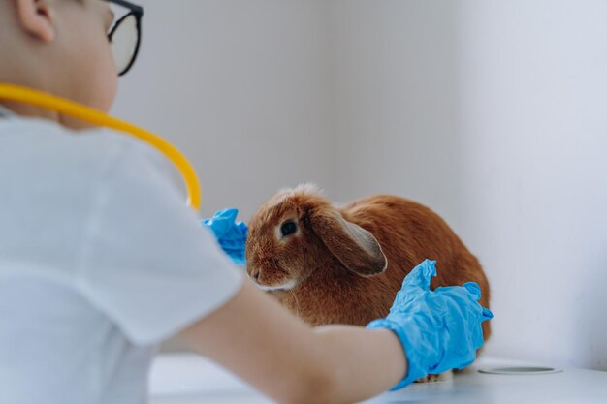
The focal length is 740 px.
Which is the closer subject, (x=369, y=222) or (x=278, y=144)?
(x=369, y=222)

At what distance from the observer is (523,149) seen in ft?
4.05

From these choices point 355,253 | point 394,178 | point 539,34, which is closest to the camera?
point 355,253

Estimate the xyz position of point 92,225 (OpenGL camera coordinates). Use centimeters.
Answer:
(-12, -1, -43)

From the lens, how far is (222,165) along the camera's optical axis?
1.70 metres

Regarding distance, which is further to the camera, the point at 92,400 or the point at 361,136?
the point at 361,136

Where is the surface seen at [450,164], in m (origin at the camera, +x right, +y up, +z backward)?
(0.28, 0.07, -1.40)

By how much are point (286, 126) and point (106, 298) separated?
4.48 feet

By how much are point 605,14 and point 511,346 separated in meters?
0.57

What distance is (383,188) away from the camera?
159 centimetres

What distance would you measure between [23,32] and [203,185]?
3.64ft

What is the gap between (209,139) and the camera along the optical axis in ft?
5.54

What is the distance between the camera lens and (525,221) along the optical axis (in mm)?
1229

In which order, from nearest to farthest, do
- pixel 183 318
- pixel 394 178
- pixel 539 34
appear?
pixel 183 318 < pixel 539 34 < pixel 394 178

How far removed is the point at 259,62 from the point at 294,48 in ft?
0.32

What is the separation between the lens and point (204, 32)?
1702 millimetres

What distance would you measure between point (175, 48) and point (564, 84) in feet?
2.91

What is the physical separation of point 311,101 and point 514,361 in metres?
0.83

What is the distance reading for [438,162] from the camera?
56.4 inches

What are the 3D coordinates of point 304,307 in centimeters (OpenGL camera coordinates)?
(0, -14, -99)

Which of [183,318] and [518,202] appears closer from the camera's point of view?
[183,318]

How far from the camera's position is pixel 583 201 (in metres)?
1.12

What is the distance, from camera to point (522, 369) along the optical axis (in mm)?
1133
